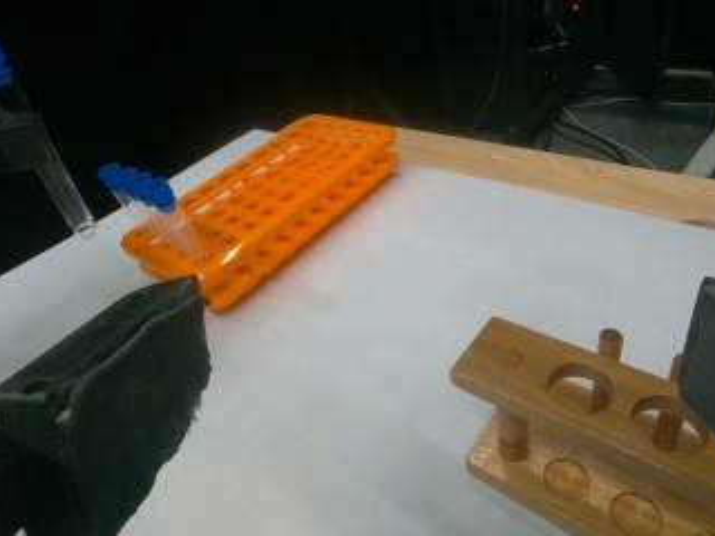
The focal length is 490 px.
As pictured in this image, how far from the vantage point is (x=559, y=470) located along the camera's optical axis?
0.22m

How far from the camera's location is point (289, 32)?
147.7 cm

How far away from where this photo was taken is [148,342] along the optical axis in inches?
2.86

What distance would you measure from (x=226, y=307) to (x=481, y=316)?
0.661 ft

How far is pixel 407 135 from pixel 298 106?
106.6 centimetres

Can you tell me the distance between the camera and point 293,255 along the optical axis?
0.43m

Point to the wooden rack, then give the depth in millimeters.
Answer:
(602, 434), 154 millimeters

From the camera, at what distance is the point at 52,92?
3.304 feet

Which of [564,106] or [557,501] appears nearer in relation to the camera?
[557,501]

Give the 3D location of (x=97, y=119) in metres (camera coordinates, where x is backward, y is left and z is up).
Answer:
(-1.088, 0.561, 0.322)

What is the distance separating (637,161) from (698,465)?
1.60 meters

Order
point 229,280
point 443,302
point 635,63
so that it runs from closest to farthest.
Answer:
point 443,302 < point 229,280 < point 635,63

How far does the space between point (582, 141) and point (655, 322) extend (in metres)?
1.56

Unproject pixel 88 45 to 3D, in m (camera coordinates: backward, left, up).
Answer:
(-1.035, 0.552, 0.458)

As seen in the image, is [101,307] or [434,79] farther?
[434,79]

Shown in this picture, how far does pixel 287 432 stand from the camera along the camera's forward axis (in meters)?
0.29

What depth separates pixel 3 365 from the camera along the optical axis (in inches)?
16.11

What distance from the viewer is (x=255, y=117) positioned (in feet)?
4.74
